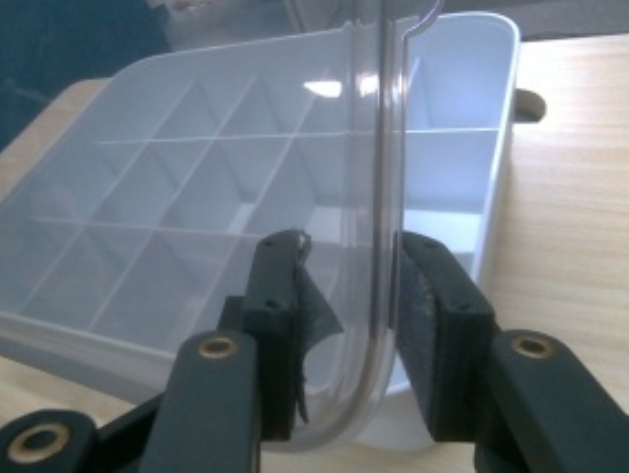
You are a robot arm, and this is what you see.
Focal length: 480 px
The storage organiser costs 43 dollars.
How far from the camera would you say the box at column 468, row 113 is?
About 32.9 centimetres from the camera.
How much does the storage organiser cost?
43 dollars
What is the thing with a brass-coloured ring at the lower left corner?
It is part of the black gripper, with a brass-coloured ring set into it.
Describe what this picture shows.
A black gripper holds the edge of a clear lid over a pale plastic box divided into compartments, on a light wooden surface.
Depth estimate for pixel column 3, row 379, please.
32.1 centimetres from the camera.
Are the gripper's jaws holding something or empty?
They are holding the edge of a clear plastic lid.
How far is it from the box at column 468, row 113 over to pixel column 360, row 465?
Close to 23.2 centimetres.
